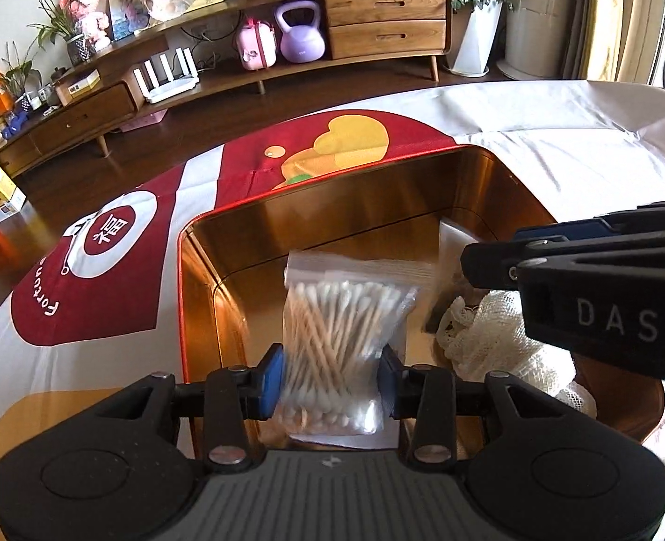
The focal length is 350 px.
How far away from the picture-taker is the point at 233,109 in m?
1.376

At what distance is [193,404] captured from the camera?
0.293 ft

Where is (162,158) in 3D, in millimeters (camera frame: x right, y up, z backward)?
(-689, 452, -1246)

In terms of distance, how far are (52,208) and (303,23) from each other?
1.358m

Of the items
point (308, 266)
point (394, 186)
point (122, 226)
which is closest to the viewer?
point (308, 266)

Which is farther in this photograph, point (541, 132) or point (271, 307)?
point (541, 132)

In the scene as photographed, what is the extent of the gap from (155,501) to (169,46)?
5.452 feet

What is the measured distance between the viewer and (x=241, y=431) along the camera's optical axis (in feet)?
0.220

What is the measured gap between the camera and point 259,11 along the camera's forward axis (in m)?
1.114

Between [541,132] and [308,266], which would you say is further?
[541,132]

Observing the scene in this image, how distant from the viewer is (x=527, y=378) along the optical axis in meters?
0.117

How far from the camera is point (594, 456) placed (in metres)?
0.047

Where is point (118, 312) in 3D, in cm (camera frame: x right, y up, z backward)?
(-15.5, -3.1, -21.9)

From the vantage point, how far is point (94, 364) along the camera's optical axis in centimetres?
19.5

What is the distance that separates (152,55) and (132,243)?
55.40 inches

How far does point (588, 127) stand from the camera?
0.298 meters

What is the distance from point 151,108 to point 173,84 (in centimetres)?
15.4

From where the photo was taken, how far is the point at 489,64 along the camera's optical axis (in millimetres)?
1432

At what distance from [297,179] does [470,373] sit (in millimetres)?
202

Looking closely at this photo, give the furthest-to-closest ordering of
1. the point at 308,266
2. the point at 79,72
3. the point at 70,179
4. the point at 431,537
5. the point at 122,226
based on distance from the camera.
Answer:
the point at 70,179, the point at 79,72, the point at 122,226, the point at 308,266, the point at 431,537

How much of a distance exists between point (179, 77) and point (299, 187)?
1.535 meters

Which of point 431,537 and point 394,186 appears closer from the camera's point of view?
point 431,537

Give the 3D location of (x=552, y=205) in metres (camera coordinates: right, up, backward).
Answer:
(0.174, 0.051, -0.234)
